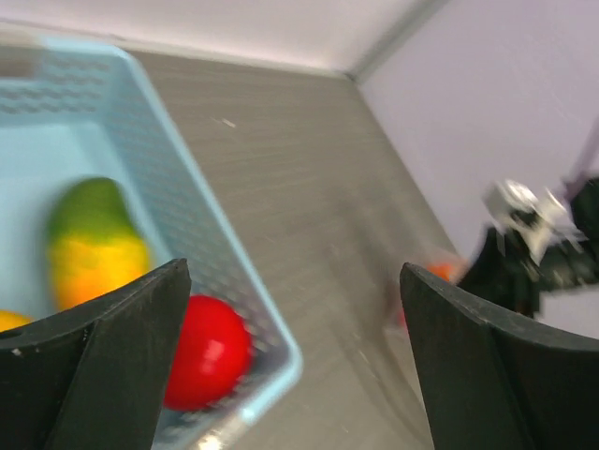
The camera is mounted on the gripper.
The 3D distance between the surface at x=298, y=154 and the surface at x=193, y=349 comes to 34.9 cm.
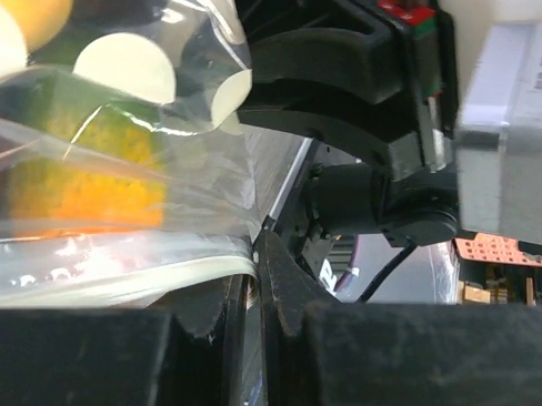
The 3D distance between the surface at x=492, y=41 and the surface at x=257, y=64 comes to 8.6 cm.
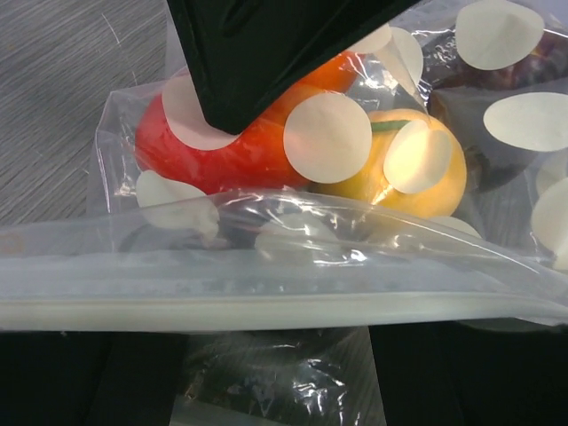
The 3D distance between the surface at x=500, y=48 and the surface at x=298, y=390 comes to 15.5 cm.
